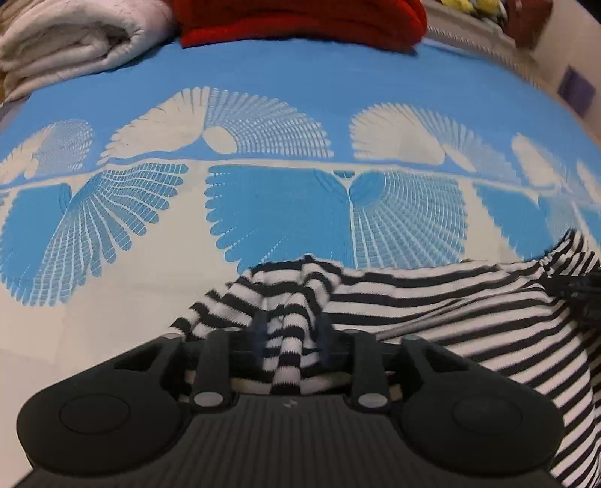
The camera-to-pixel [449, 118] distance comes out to thirty-seven centimetres.
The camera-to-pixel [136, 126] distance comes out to thirty centimetres.
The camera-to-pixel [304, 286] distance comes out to seventeen centimetres.
